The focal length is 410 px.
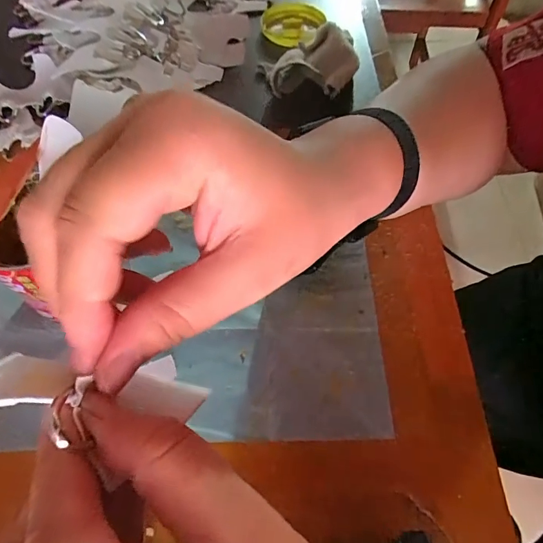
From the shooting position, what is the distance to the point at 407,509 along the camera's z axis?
0.688 ft

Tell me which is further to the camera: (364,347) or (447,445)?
(364,347)

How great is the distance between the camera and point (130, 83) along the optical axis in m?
0.335

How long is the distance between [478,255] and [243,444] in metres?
1.003

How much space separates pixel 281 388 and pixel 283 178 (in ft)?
0.457

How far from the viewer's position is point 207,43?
0.366 m

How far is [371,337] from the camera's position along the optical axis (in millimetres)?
255

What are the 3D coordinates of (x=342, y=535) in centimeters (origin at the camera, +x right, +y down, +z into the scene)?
(3.5, 12.9, 20.3)

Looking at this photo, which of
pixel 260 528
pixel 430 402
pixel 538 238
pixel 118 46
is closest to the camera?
pixel 260 528

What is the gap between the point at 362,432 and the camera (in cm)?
22.9

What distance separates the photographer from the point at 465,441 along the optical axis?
22.4cm

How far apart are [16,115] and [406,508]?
40.0 centimetres

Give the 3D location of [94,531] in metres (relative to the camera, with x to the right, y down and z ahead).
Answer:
(-0.041, 0.061, 0.097)

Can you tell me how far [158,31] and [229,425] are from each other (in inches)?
13.74

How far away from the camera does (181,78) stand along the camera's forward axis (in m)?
0.355

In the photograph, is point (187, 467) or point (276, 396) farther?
point (276, 396)

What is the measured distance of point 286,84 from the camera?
0.351 m

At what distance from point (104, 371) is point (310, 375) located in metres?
0.146

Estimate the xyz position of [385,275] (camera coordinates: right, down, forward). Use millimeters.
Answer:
(78, 3, 280)

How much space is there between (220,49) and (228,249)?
0.308m

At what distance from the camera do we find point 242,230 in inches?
5.37

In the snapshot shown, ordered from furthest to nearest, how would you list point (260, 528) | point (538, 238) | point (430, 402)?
point (538, 238), point (430, 402), point (260, 528)

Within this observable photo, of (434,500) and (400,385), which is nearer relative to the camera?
(434,500)
